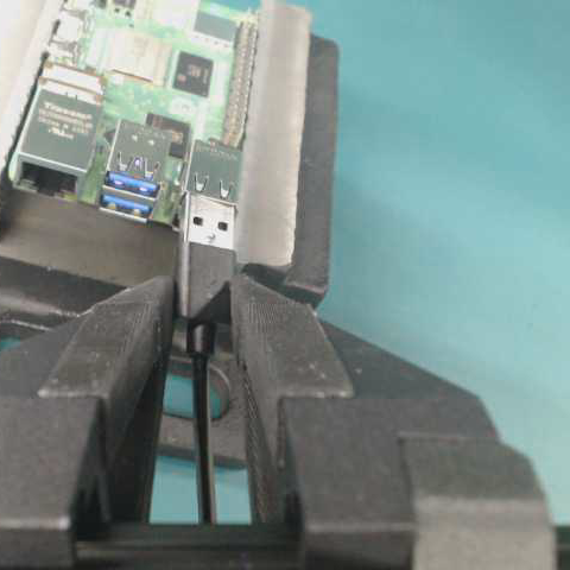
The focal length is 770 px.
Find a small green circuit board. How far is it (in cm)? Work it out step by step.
Pixel: (153, 64)
Opposite edges: (41, 74), (231, 126)
Span in pixels = √((231 - 41)² + (126 - 74)²) = 197 px
Actual span ≈ 5.4 cm
Depth = focal length × actual span / span in pixels = 770 × 5.4 / 197 = 21.1 cm
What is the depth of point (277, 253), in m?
0.202
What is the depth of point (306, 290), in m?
0.211
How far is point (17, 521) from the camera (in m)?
0.068
